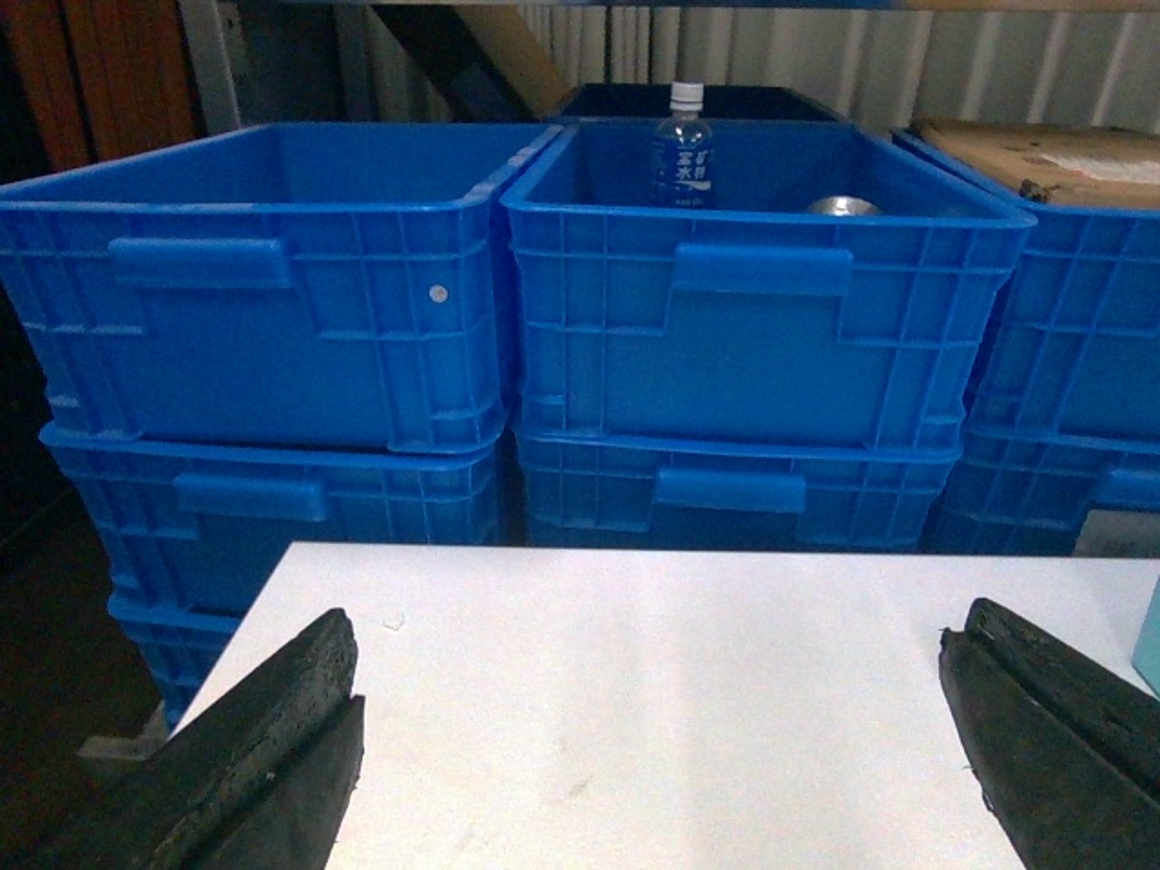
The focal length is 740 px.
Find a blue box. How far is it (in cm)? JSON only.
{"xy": [751, 321], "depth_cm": 45.6}
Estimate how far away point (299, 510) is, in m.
0.489
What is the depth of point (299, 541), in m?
0.519
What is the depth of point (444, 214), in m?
0.403
